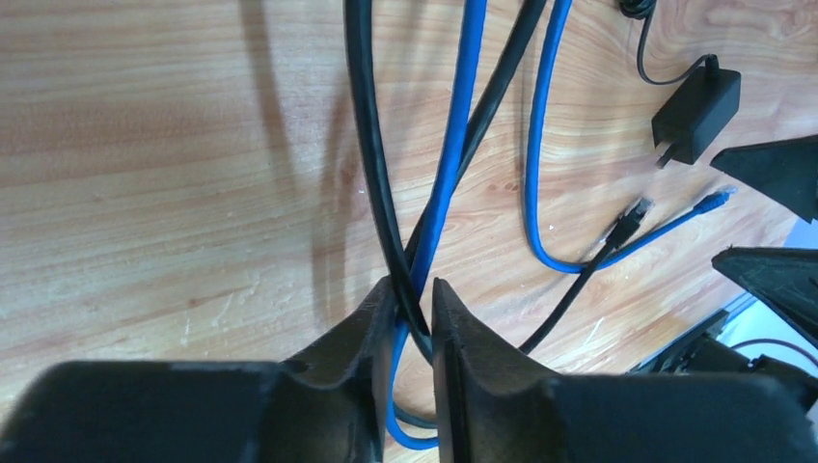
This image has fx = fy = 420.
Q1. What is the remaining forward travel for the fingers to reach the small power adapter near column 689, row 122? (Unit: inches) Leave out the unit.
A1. 5.0

